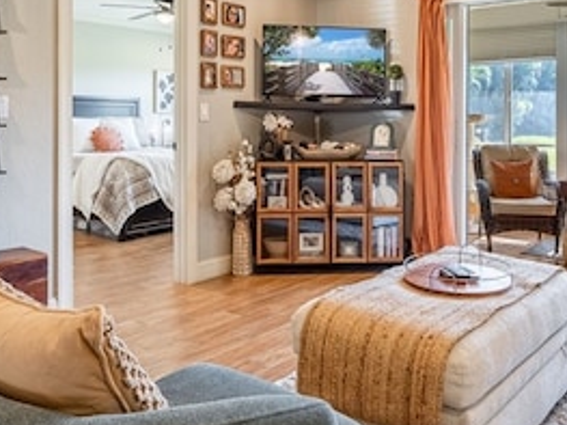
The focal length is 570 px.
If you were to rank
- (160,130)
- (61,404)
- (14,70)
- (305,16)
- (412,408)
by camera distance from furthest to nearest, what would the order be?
(160,130), (305,16), (14,70), (412,408), (61,404)

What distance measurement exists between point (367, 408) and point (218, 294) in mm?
2227

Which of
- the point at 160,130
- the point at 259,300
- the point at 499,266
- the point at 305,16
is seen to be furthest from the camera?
the point at 160,130

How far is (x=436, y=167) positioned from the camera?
4282 mm

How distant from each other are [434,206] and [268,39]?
185 cm

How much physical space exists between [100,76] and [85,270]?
3.48 meters

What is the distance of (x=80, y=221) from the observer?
246 inches

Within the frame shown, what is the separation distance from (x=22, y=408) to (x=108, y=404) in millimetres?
119

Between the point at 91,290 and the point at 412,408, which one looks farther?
the point at 91,290

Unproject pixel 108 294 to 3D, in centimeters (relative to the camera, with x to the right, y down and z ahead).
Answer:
(-112, 49, 397)

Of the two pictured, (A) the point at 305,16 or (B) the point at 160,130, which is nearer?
(A) the point at 305,16

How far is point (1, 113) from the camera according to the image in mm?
3107

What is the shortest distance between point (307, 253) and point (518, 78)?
3713mm

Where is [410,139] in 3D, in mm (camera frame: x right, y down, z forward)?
(1058, -618, 4511)

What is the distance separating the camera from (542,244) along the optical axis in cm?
503

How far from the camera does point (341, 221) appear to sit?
4.40m

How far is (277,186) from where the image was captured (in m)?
4.35

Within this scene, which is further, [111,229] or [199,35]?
[111,229]

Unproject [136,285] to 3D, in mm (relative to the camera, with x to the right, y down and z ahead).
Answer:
(-981, 461, 4148)

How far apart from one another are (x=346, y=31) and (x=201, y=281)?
222 cm

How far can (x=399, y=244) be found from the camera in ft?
14.5

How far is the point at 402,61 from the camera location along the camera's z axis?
444cm

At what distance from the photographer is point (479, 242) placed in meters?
5.15
